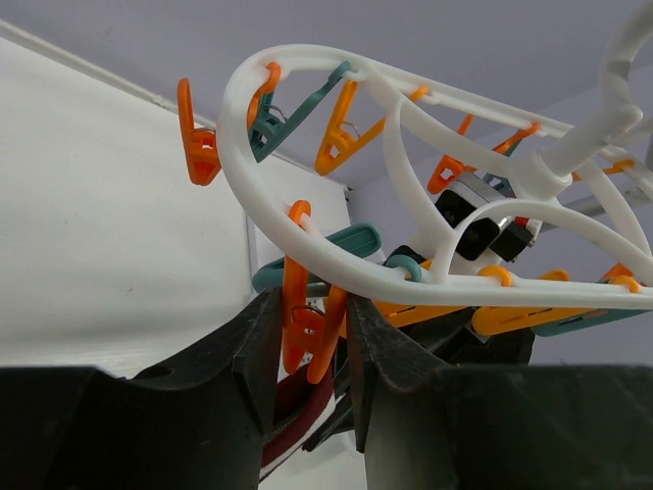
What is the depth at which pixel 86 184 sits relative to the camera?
46.3cm

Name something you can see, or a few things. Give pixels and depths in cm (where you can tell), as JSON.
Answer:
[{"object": "maroon sock", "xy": [296, 403], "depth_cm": 16.0}, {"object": "orange clip", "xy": [296, 329], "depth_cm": 14.4}, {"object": "white hanger", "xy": [403, 174]}]

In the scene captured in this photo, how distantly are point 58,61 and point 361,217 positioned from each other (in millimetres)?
709

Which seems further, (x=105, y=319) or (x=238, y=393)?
(x=105, y=319)

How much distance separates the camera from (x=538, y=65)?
2.255 ft

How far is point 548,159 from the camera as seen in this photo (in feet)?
0.656

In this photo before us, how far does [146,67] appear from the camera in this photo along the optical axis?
0.550 m

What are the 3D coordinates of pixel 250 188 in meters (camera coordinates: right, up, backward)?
(-0.025, 0.020, -0.125)

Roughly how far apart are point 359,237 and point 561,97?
0.829 metres

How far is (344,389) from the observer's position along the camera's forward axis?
204 millimetres

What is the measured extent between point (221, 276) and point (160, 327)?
0.420 feet

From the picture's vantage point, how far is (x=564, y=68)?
2.330ft

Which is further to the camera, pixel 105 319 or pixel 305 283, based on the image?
pixel 105 319

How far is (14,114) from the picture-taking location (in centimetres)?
42.2

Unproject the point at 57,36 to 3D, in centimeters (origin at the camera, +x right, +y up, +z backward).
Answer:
(-32.8, 25.9, -47.7)

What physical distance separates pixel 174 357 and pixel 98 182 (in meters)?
0.474

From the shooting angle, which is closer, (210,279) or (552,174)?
(552,174)

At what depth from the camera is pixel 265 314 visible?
0.365ft
